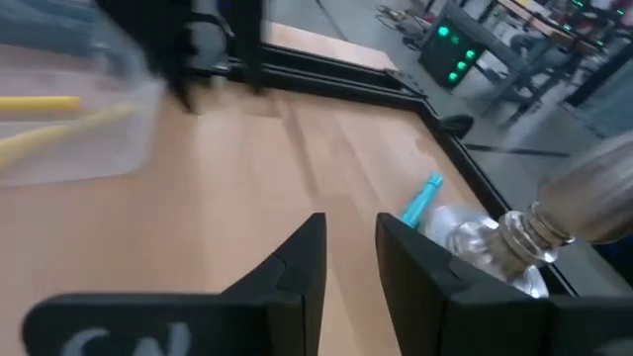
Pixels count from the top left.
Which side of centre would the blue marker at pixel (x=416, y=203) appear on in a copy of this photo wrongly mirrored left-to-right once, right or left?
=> left
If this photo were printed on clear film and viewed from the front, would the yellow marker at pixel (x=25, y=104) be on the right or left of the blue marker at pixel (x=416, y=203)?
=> left
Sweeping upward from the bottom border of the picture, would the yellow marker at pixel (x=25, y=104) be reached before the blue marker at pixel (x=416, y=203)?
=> no
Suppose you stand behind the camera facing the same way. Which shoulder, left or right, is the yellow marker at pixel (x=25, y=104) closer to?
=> left
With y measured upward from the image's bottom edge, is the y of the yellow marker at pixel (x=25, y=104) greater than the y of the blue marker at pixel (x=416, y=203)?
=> yes
